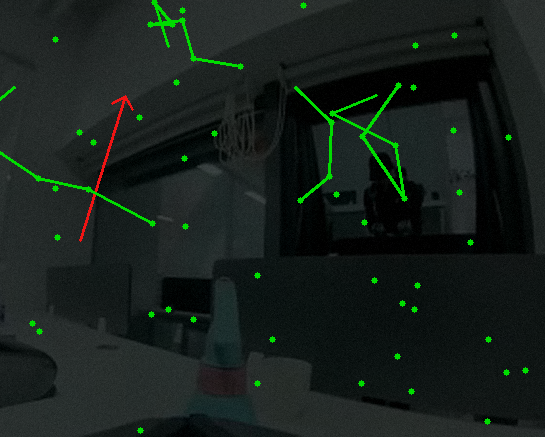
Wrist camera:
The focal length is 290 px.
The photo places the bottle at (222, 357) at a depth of 14 centimetres.
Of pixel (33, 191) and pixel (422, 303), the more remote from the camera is pixel (33, 191).
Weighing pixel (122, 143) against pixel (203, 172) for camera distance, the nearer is pixel (122, 143).
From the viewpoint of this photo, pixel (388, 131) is 139 centimetres away.
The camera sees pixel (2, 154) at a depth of 123 centimetres.
